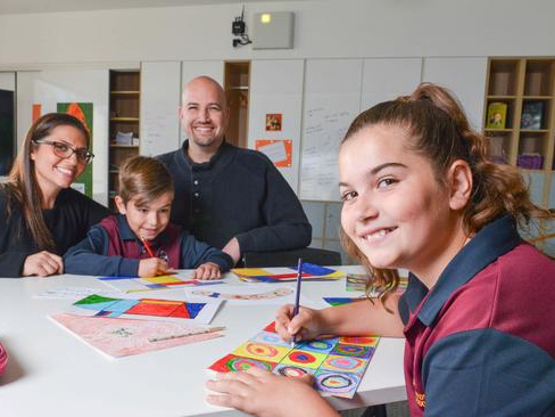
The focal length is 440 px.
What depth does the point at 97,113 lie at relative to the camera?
15.4 feet

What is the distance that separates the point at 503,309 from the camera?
20.5 inches

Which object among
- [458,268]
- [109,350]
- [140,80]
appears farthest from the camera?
[140,80]

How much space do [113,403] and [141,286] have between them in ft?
2.20

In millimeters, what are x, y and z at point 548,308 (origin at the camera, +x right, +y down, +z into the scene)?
(339, 124, 543)

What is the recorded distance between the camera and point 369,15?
162 inches

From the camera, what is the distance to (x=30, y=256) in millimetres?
1373

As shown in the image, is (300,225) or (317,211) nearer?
(300,225)

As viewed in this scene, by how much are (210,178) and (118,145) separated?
3.02 m

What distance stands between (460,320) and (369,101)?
386 centimetres

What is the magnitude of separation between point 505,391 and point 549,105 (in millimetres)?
4231

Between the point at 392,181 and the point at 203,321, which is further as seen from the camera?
the point at 203,321

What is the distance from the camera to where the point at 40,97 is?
4.85 meters

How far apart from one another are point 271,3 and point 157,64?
1309 millimetres

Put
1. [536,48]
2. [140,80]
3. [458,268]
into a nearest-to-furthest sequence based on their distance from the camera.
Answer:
[458,268] < [536,48] < [140,80]

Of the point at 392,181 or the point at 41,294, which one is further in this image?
the point at 41,294

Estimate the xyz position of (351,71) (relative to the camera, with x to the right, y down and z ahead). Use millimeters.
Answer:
(713, -1309, 4166)

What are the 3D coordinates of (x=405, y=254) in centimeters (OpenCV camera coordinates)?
(20, 7, 70)

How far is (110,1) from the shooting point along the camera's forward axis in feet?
14.4

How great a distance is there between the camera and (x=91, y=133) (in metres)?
4.69

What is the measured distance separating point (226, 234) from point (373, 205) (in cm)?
151

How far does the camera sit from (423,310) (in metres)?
0.66

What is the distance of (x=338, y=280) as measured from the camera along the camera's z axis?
1.50m
